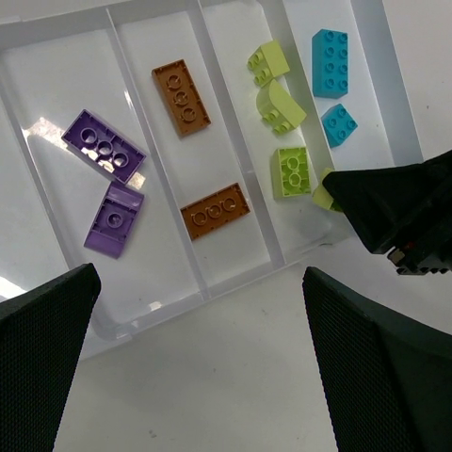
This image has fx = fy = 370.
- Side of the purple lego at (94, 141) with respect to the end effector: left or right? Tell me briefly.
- Left, judging by the image.
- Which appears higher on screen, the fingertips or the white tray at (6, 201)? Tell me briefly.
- In the 2D image, the white tray at (6, 201) appears higher than the fingertips.
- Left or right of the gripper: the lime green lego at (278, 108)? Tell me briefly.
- Should be right.
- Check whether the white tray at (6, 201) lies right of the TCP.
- Nope.
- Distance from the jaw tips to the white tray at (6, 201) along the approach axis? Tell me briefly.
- About 132mm, forward only.
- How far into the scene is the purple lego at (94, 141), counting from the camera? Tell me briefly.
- 308mm, roughly.
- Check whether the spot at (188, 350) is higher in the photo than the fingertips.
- Nope.
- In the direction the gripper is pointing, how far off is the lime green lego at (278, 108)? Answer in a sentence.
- That'd be 227mm.
